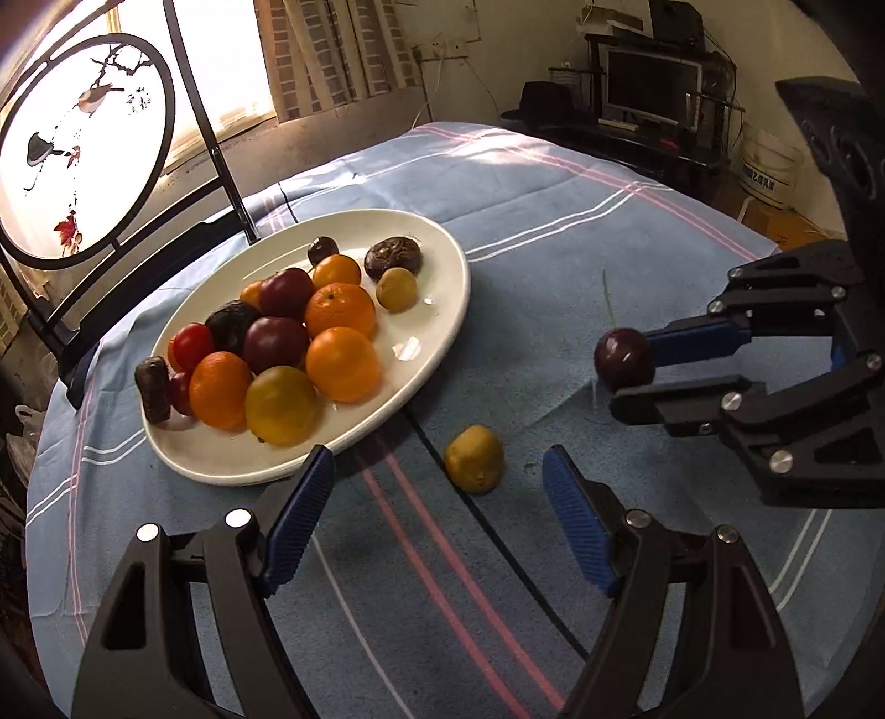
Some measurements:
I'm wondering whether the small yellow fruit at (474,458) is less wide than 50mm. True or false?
true
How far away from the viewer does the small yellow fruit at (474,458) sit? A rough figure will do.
around 0.13m
